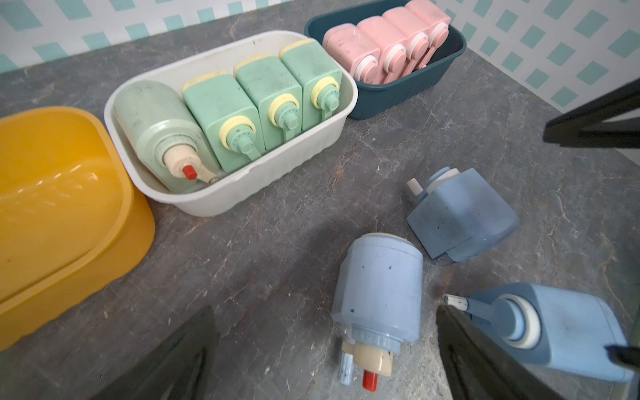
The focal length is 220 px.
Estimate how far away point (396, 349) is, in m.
0.142
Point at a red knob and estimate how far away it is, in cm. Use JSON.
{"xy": [370, 381], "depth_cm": 15.2}
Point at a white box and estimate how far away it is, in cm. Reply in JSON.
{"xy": [214, 199], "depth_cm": 19.7}
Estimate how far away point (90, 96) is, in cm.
30.1
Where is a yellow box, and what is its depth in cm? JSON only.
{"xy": [78, 228], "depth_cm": 21.9}
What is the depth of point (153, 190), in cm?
18.2
